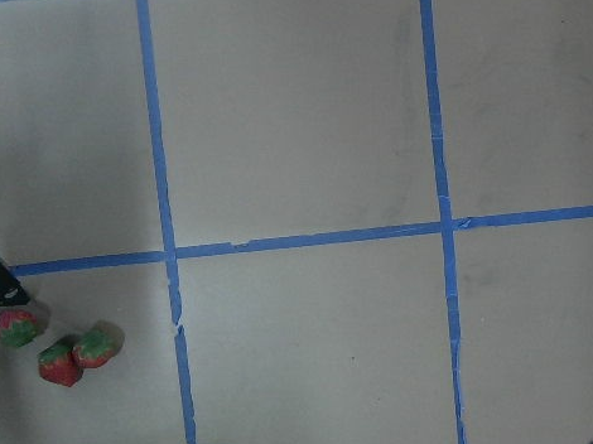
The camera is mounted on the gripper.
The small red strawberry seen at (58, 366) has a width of 3 cm.
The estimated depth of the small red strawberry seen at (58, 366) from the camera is 50 cm.
